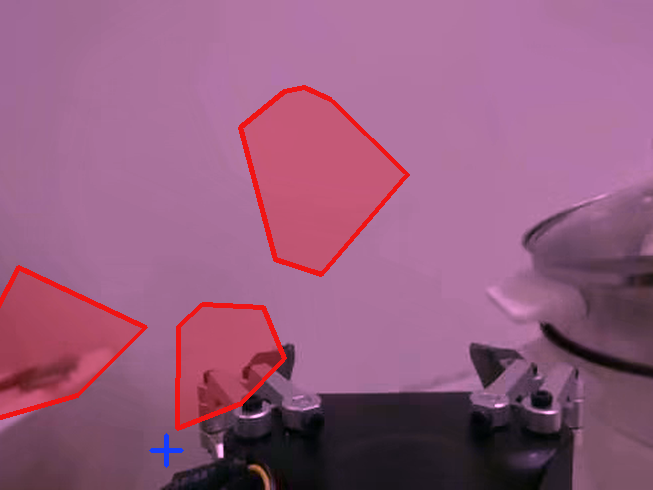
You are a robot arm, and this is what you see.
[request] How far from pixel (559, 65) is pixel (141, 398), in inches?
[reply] 30.8
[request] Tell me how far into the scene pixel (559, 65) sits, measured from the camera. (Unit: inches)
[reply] 22.1
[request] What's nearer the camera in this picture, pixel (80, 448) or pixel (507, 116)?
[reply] pixel (507, 116)
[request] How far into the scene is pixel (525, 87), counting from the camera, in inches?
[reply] 22.4
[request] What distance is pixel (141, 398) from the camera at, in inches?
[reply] 27.7
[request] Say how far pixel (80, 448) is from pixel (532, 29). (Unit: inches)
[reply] 36.3
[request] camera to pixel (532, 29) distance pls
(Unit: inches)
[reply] 22.0
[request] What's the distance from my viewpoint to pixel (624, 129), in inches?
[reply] 22.0
